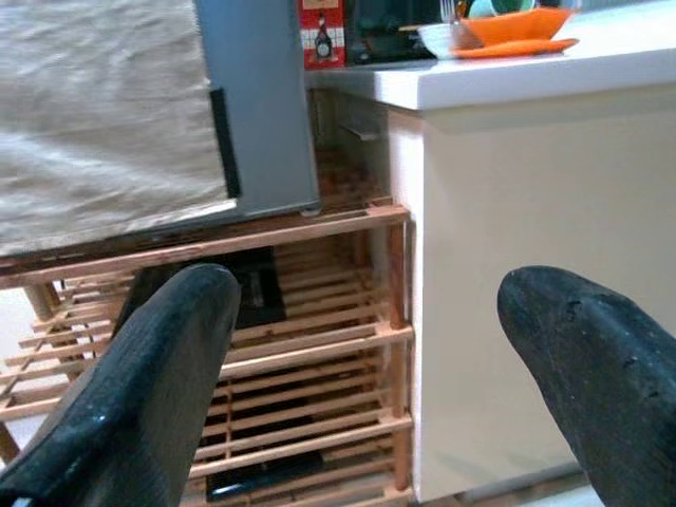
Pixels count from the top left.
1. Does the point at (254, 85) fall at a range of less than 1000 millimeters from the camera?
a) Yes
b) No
a) Yes
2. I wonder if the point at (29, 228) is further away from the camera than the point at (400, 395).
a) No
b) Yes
a) No
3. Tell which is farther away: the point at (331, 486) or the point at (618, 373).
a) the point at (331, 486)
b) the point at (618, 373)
a) the point at (331, 486)
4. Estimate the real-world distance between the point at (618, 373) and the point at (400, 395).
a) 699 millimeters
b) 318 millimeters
a) 699 millimeters
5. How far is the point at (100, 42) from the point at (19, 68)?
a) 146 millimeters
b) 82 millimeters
b) 82 millimeters
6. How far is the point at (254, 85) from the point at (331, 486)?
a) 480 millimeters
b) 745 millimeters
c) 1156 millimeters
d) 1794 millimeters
b) 745 millimeters
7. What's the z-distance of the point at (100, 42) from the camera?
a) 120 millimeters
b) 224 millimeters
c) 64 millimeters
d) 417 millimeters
d) 417 millimeters
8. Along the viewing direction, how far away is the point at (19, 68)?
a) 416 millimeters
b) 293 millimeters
a) 416 millimeters
